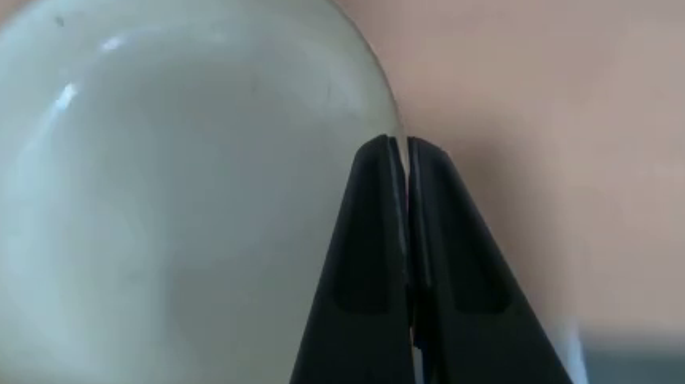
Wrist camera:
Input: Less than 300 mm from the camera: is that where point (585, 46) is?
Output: Yes
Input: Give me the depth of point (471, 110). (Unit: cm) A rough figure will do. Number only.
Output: 18
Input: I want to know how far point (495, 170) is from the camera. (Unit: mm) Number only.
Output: 174
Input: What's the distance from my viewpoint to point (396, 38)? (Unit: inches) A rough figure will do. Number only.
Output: 8
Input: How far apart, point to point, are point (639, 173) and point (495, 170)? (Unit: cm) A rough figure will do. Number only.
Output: 5
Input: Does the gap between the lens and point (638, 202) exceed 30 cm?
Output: No
